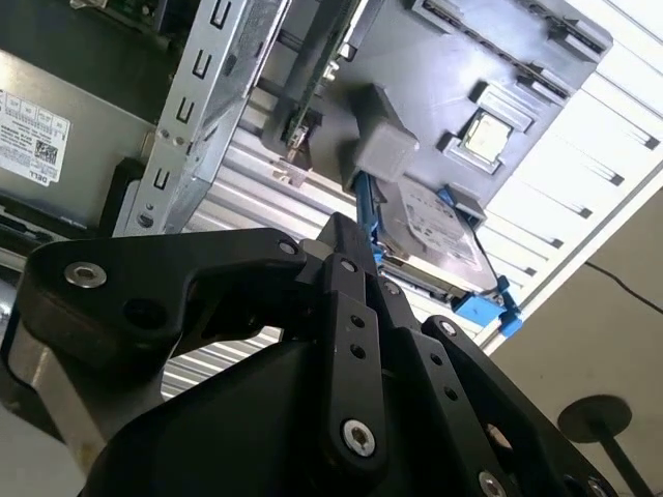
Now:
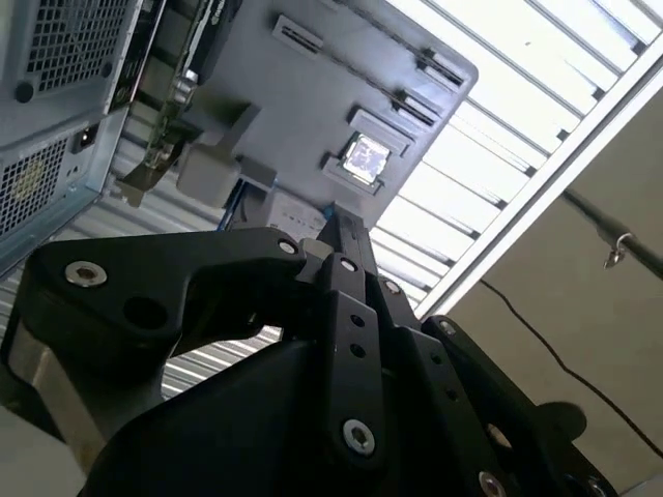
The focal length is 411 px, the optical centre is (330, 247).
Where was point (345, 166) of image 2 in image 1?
[467, 145]
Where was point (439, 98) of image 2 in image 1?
[568, 70]
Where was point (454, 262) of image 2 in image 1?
[561, 243]
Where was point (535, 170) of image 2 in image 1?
[657, 142]
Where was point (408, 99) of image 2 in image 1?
[544, 71]
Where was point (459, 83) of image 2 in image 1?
[600, 50]
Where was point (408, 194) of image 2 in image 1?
[520, 175]
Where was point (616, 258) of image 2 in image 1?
out of view
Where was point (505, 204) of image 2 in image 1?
[620, 179]
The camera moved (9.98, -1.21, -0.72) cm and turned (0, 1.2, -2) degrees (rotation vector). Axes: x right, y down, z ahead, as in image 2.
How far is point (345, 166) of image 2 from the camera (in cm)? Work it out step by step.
Match in image 1: (467, 145)
Lens distortion: small
Corrected for the turn = (467, 145) rotated by (0, -1.2, 2) degrees = (461, 150)
Disparity in x = 461 − 345 = 116 px
Pixels from centre = 461 − 330 = 131 px
Depth = (focal length × move right − pixels from centre × move ahead) ÷ disparity = (411 × 9.98 − 131 × (-0.72)) ÷ 116 = (4101.78 − (-94.32)) ÷ 116 = 4196.1 ÷ 116 = 36.2 cm
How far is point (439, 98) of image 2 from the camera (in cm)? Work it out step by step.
Match in image 1: (568, 70)
Lens distortion: small
Corrected for the turn = (568, 70) rotated by (0, -1.2, 2) degrees = (563, 80)
Disparity in x = 563 − 439 = 124 px
Pixels from centre = 563 − 330 = 233 px
Depth = (focal length × move right − pixels from centre × move ahead) ÷ disparity = (411 × 9.98 − 233 × (-0.72)) ÷ 124 = (4101.78 − (-167.76)) ÷ 124 = 4269.54 ÷ 124 = 34.4 cm
